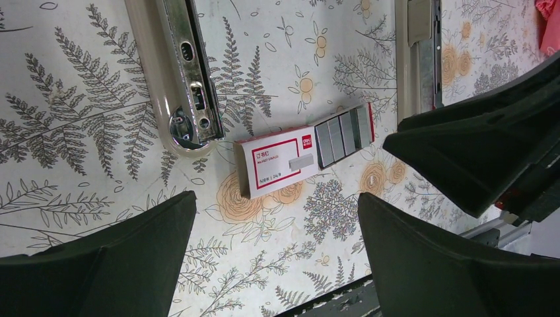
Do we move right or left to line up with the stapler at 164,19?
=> left
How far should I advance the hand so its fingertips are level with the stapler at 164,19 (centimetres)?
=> 6.1
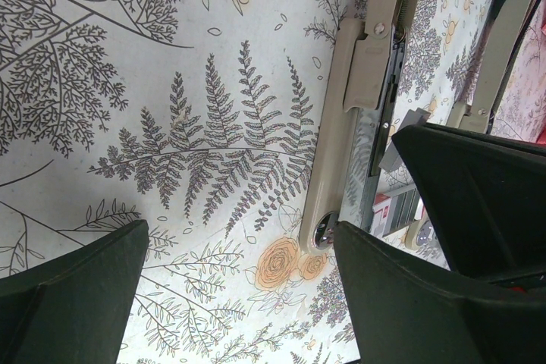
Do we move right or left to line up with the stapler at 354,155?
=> right
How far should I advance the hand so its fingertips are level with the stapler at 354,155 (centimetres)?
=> 6.2
